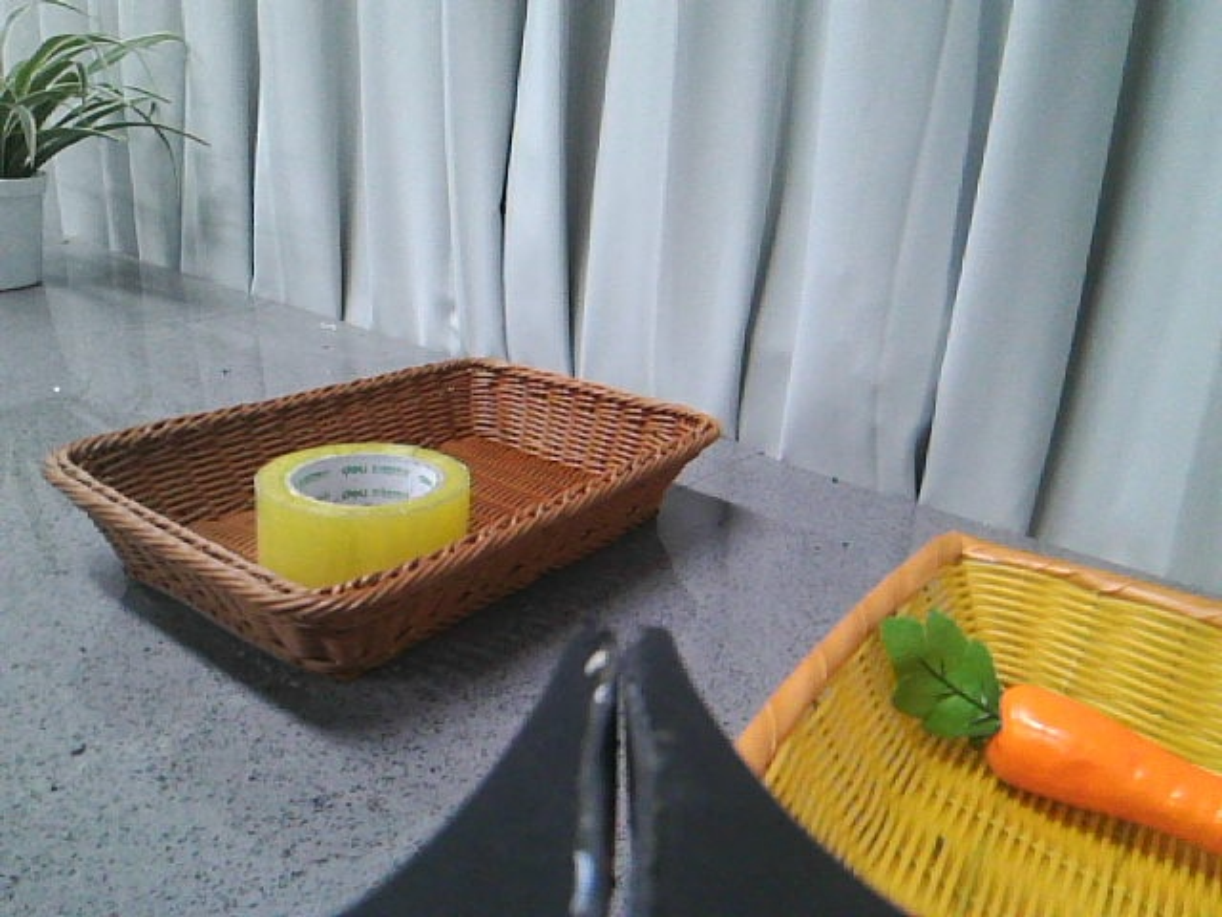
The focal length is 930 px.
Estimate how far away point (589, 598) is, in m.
0.518
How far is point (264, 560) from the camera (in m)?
0.473
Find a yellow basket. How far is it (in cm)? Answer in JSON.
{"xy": [905, 803], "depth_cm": 36.3}
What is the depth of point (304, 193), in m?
1.078
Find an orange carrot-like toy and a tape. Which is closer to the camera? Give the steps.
Orange carrot-like toy: pixel (1054, 746), depth ≈ 36.4 cm
Tape: pixel (346, 511), depth ≈ 45.1 cm
Comparison: 36.4 < 45.1
Answer: orange carrot-like toy
